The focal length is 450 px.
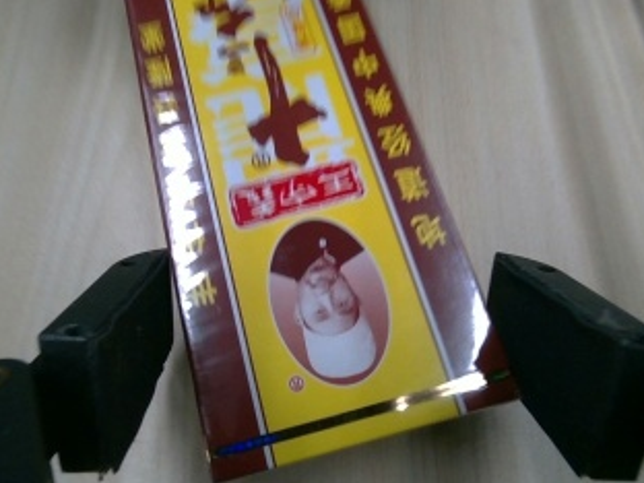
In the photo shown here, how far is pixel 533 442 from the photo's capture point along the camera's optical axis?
10.2 cm

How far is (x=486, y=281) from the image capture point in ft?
0.374

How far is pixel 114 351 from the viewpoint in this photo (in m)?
0.062

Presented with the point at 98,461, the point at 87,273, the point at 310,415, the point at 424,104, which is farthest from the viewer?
the point at 424,104

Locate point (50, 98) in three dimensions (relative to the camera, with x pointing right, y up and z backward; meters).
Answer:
(-0.079, 0.042, -0.124)

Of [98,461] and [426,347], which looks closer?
[98,461]

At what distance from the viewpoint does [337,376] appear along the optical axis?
84mm

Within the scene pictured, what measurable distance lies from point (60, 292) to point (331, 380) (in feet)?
0.234

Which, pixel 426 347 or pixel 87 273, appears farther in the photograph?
pixel 87 273

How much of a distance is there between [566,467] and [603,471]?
0.043m

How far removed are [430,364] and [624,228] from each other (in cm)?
7.1

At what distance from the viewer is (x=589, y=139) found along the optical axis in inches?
5.08

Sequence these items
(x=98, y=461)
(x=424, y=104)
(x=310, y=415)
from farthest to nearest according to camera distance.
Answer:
1. (x=424, y=104)
2. (x=310, y=415)
3. (x=98, y=461)

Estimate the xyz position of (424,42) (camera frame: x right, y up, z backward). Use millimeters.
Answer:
(30, 60, -137)

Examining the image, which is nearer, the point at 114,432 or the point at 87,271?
the point at 114,432

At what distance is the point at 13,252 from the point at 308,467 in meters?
0.090

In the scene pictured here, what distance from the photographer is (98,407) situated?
5.9 centimetres

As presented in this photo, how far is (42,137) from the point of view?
0.120 meters

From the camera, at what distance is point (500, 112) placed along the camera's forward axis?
0.428 ft

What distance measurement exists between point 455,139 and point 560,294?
6.6 cm

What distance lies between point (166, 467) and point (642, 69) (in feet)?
0.546

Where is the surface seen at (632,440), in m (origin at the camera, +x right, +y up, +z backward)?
(0.041, -0.026, -0.062)

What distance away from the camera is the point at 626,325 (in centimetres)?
6.4
